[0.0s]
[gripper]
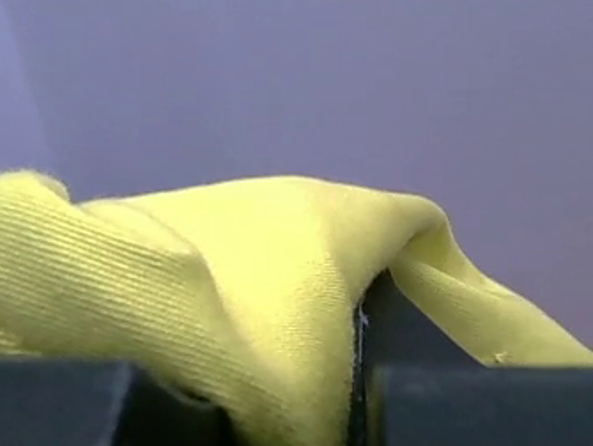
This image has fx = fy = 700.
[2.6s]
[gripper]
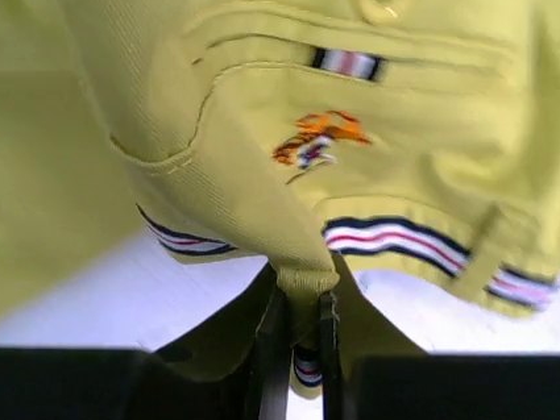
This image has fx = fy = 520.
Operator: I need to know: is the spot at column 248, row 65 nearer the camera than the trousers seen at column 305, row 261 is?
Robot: Nope
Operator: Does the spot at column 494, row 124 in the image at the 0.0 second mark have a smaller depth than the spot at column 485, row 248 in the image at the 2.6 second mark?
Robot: Nope
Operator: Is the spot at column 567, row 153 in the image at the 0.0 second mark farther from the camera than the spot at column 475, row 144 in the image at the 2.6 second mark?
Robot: Yep
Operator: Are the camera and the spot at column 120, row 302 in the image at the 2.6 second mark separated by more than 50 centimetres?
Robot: Nope
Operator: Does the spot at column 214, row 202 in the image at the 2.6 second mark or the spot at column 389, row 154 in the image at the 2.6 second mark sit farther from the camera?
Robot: spot at column 389, row 154 in the image at the 2.6 second mark
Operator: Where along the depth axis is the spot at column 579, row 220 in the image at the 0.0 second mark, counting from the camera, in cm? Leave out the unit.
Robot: 50.5
